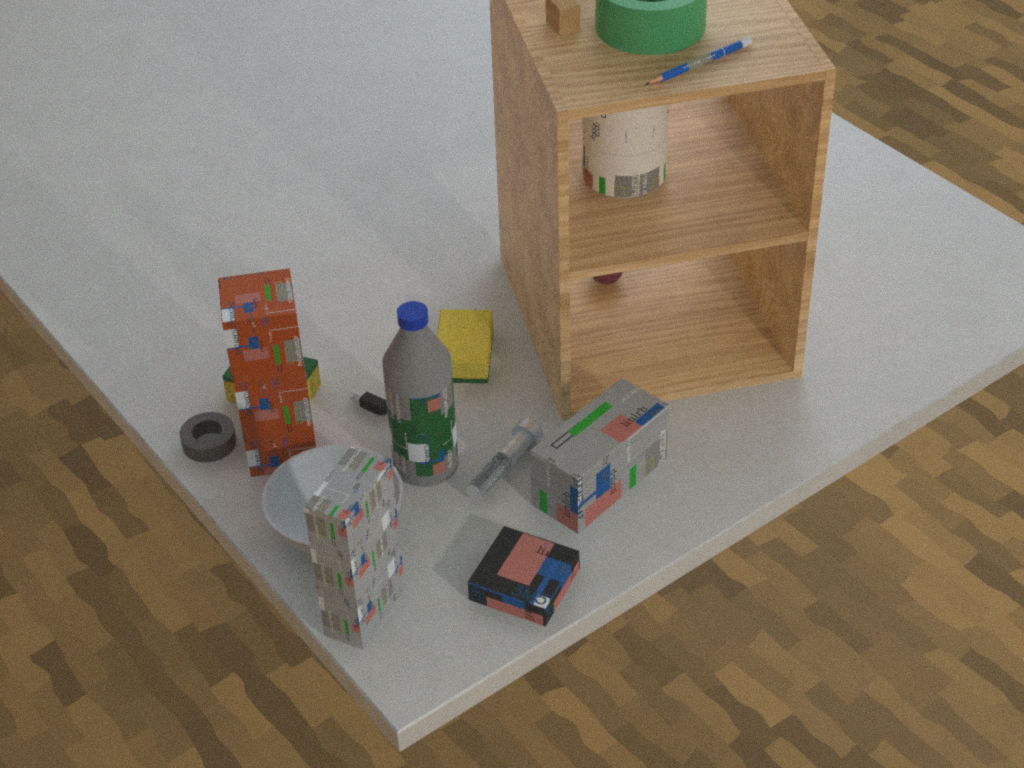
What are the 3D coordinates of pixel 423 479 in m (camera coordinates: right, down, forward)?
(-0.090, 0.098, 1.731)

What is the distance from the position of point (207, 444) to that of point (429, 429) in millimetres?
250

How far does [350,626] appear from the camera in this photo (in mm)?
1566

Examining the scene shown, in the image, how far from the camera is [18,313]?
324.4 cm

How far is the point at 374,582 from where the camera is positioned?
61.53 inches

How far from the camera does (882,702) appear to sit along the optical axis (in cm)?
250.5

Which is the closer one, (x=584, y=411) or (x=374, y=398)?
(x=584, y=411)

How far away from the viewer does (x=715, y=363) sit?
1851 mm

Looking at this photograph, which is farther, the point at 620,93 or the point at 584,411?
the point at 584,411

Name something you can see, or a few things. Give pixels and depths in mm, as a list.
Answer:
- sponge (467, 343): 1856 mm

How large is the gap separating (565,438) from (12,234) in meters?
0.818

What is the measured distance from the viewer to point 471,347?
185.1 cm

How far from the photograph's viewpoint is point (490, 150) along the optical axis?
218.8 cm

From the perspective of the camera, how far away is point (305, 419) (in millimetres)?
1716

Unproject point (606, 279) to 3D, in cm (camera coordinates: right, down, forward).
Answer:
(10.8, -11.9, 193.8)

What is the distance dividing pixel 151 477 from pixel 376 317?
109.0 cm

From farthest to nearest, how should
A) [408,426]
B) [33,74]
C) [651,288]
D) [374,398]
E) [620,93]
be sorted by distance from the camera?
[33,74] → [651,288] → [374,398] → [408,426] → [620,93]

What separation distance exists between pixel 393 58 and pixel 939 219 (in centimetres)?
79.3
